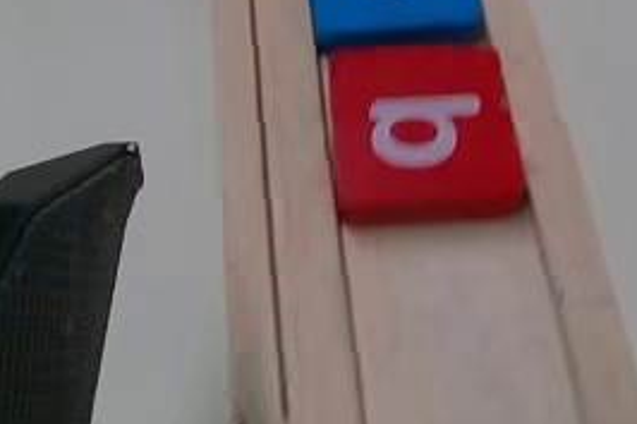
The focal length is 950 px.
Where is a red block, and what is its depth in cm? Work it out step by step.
Pixel: (427, 149)
Edge pixels: (334, 137), (513, 128)
Size in the image = sqrt((513 - 334)^2 + (137 - 128)^2) = 179 px
Actual size ≈ 3.1 cm
Depth = focal length * actual size / size in the image = 950 * 3.1 / 179 = 16.5 cm
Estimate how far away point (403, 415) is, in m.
0.146
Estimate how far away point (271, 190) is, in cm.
16.6
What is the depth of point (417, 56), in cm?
17.3
